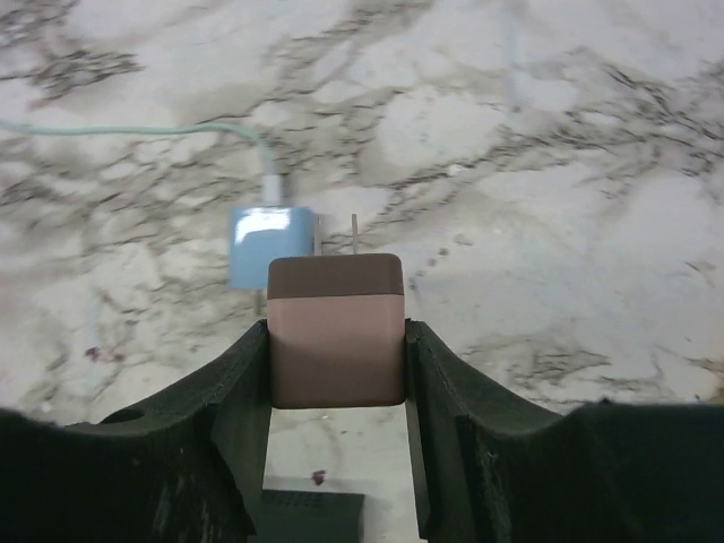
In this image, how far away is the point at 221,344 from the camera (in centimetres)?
25.4

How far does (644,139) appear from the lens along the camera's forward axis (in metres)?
0.23

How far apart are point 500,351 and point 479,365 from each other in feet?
0.05

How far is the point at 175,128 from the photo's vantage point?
0.831ft

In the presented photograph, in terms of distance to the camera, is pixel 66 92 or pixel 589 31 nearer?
pixel 589 31

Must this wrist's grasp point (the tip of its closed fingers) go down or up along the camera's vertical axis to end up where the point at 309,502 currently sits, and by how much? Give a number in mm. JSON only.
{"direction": "down", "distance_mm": 103}

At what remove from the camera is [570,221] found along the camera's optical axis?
0.764ft

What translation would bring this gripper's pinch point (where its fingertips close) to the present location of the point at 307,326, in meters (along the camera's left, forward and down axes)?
(0.011, -0.021, -0.005)

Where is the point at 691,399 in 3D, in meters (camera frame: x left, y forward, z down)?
(-0.171, 0.229, 0.065)

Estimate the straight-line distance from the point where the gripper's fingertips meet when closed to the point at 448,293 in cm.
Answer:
10.5

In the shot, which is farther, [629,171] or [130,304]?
[130,304]

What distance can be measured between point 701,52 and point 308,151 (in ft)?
0.69

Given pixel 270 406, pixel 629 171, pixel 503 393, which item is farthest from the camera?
pixel 629 171

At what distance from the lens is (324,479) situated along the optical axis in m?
0.25

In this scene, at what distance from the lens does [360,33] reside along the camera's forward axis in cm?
24.1

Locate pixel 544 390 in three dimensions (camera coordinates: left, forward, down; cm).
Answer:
(-9.6, 23.7, 6.2)

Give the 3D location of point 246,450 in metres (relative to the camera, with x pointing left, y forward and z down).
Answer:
(0.027, 0.101, 0.040)

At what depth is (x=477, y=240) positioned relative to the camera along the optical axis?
0.24 meters

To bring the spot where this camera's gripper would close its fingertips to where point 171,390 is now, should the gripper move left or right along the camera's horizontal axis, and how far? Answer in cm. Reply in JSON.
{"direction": "left", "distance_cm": 3.4}

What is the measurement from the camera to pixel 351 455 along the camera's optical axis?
24.8 centimetres

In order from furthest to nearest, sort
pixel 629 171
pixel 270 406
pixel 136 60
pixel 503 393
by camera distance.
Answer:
pixel 136 60 → pixel 629 171 → pixel 270 406 → pixel 503 393

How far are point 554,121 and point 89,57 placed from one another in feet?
0.88

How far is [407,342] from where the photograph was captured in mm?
131

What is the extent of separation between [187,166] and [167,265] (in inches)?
2.27

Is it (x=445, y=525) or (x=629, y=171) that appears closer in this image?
(x=445, y=525)

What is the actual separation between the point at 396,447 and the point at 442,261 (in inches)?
4.17

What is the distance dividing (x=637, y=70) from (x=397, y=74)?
0.408 feet
